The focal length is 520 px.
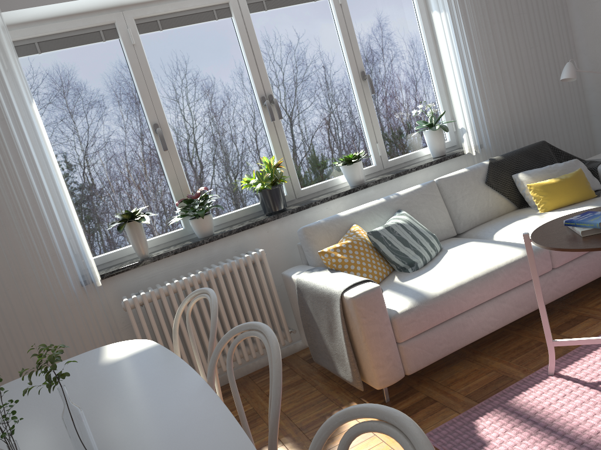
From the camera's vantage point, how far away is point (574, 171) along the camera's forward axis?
3568 mm

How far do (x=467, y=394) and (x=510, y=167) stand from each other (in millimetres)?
1897

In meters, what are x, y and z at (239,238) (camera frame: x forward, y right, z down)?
(3.35, -0.39, 0.03)

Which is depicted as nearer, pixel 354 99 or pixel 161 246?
pixel 161 246

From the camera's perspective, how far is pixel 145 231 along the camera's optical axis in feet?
11.1

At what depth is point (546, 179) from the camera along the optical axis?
3546 mm

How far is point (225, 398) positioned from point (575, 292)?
223 centimetres

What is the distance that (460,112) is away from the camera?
3.89m

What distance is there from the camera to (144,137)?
132 inches

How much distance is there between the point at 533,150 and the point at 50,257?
331 cm

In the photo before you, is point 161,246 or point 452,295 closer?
point 452,295

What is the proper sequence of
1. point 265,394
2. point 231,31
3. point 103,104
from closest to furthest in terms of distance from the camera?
point 265,394
point 103,104
point 231,31

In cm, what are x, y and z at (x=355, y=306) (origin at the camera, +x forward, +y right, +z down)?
(241, 25, 33)

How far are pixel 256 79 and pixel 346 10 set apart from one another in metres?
0.89

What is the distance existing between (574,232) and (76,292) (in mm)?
2523

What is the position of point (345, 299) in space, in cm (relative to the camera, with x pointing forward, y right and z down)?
(246, 22, 31)

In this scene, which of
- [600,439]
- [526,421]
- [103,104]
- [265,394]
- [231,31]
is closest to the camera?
[600,439]

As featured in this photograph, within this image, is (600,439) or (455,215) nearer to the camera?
(600,439)

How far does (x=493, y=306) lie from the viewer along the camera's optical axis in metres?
2.71

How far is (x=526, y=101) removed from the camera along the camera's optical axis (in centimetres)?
409

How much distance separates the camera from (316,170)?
12.5 ft

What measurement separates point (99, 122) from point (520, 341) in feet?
9.12

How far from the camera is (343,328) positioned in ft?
8.22
